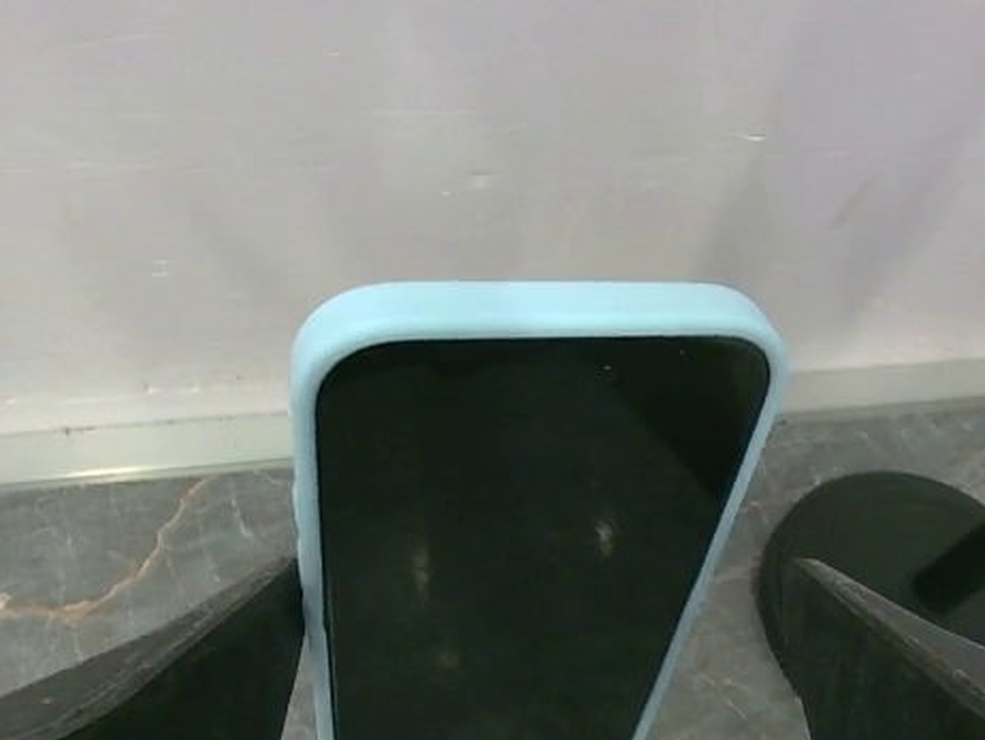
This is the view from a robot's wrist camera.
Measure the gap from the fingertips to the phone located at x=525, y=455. 3.4 cm.
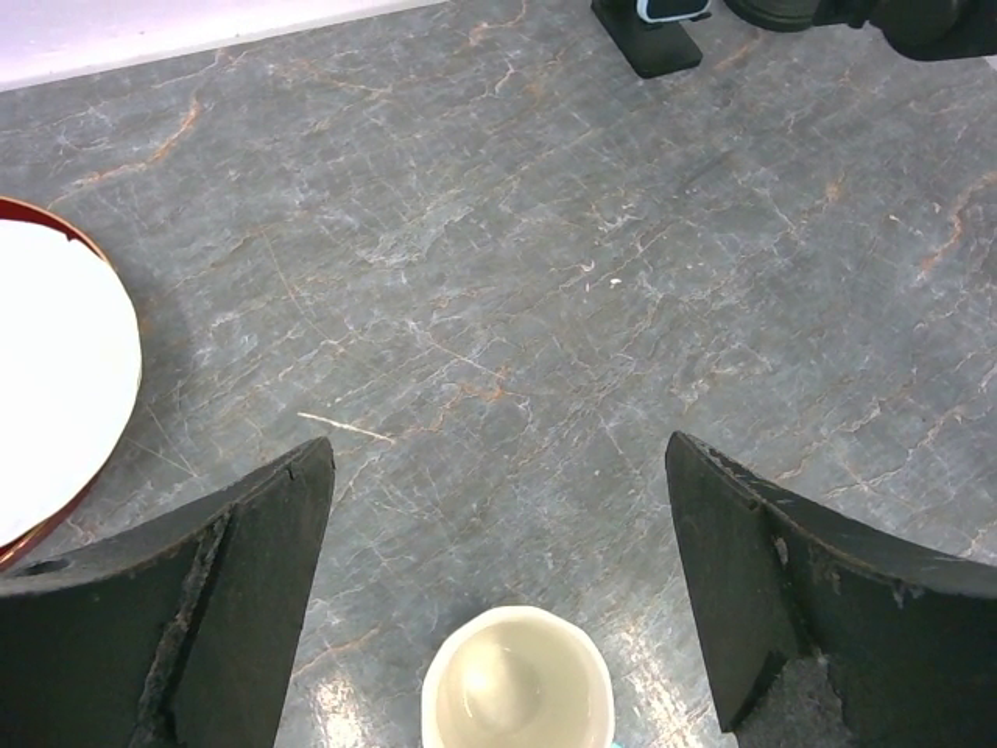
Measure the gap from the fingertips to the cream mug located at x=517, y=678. 25.4 cm.
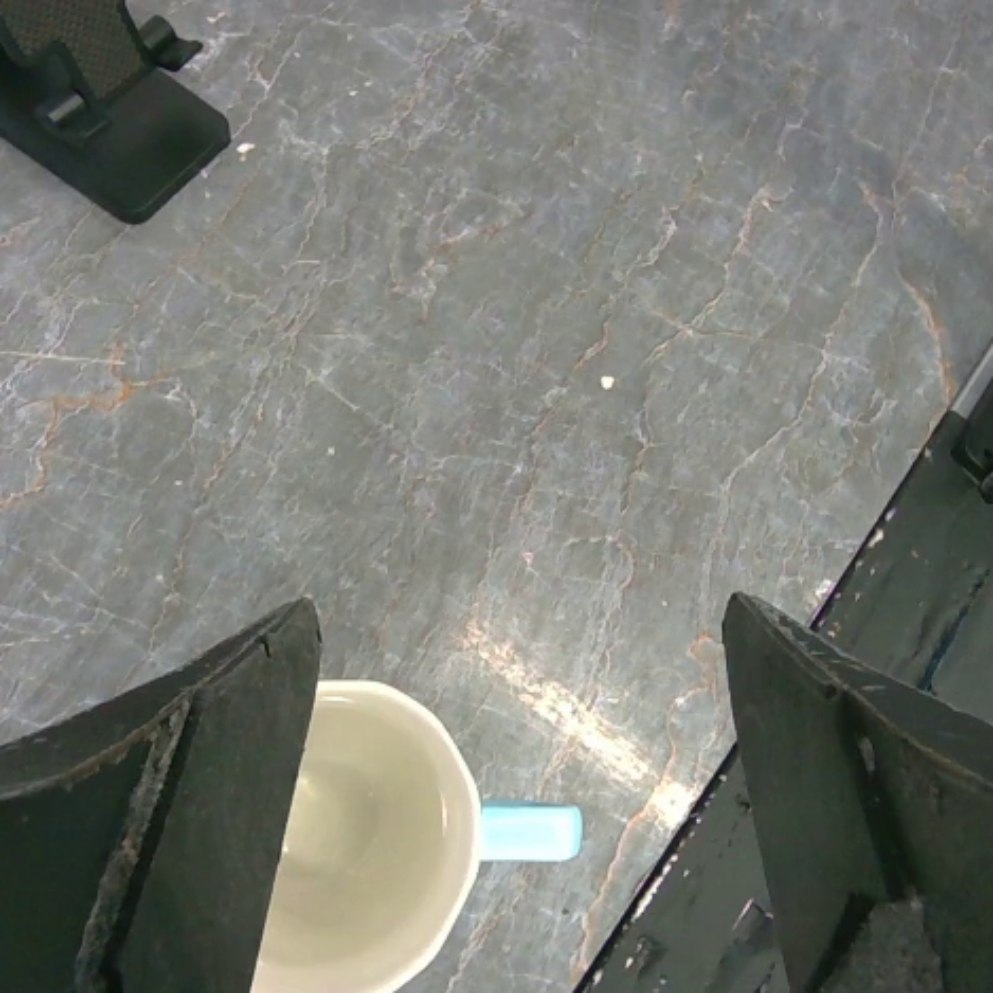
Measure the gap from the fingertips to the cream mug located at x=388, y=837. 14.0 cm.
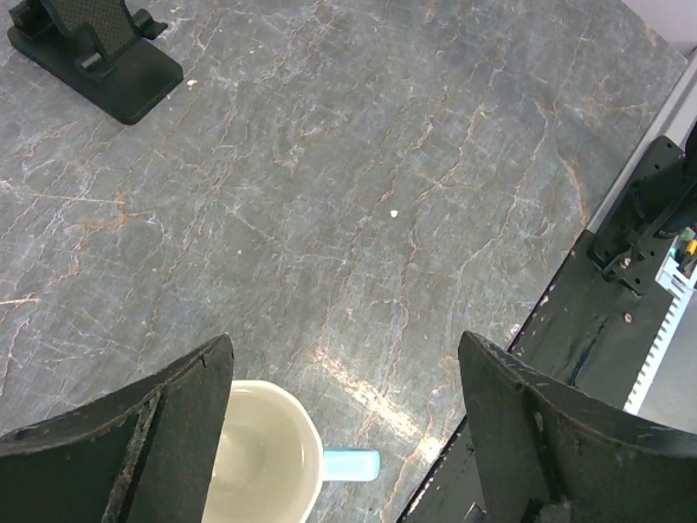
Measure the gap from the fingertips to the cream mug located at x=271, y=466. 14.2 cm.
